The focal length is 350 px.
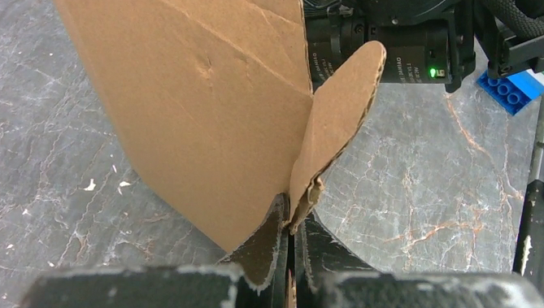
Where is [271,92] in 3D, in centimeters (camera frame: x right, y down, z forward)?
(0.0, -2.2, 12.4)

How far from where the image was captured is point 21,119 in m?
0.316

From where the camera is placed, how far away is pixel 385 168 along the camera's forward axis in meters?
0.344

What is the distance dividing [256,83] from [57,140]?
25.5cm

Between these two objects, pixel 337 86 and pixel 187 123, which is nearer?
pixel 337 86

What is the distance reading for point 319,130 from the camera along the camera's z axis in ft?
0.344

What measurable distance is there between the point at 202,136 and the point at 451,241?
0.259 meters

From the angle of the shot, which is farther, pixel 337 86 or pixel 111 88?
pixel 111 88

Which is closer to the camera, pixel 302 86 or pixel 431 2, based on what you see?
pixel 302 86

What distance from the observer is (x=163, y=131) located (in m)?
0.195

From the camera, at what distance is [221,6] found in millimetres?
119

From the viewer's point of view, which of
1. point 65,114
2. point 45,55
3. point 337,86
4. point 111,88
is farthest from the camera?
point 45,55

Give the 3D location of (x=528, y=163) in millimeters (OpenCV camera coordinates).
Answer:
(292, 11, 376)

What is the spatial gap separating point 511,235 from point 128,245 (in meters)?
0.346

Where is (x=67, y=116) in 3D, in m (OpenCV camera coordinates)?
(-0.180, -0.033, 0.323)

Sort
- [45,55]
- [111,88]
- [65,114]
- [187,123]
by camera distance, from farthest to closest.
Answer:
[45,55]
[65,114]
[111,88]
[187,123]

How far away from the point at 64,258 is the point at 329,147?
0.245 metres

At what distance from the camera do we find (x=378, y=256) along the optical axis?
0.295m

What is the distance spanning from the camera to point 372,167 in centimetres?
34.1

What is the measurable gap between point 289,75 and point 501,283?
95 mm

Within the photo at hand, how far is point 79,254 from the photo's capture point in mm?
265

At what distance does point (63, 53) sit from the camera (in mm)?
360

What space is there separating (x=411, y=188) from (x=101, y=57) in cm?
28.2
